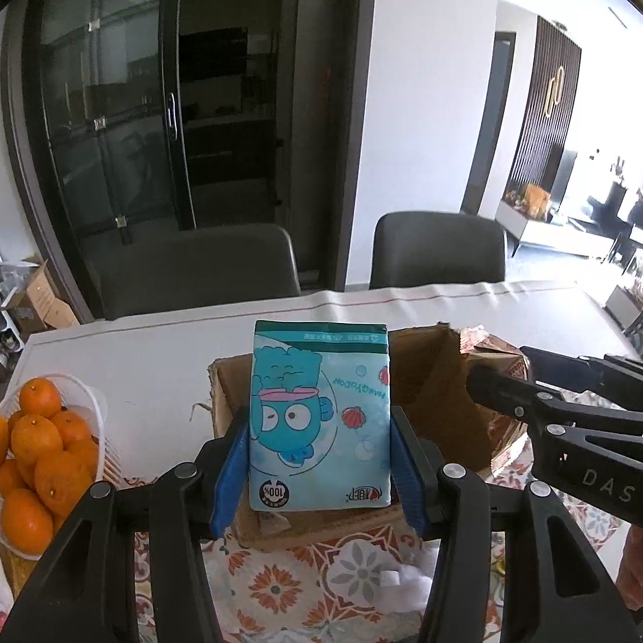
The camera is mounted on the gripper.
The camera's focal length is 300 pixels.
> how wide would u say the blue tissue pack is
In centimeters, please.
5.0 cm
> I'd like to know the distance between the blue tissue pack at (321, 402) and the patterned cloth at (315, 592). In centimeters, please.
27.2 cm
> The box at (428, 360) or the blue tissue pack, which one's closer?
the blue tissue pack
